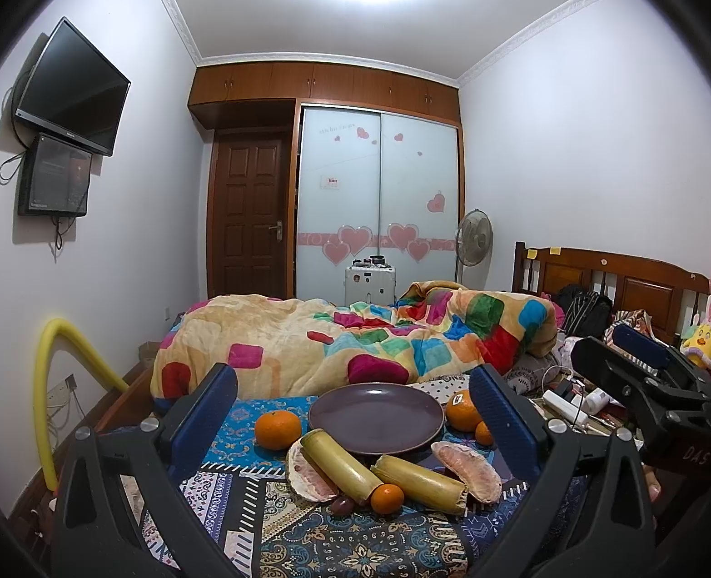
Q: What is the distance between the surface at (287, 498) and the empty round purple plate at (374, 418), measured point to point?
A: ~7.5 in
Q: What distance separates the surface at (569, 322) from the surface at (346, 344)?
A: ~41.6 in
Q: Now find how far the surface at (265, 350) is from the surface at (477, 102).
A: ~101.8 in
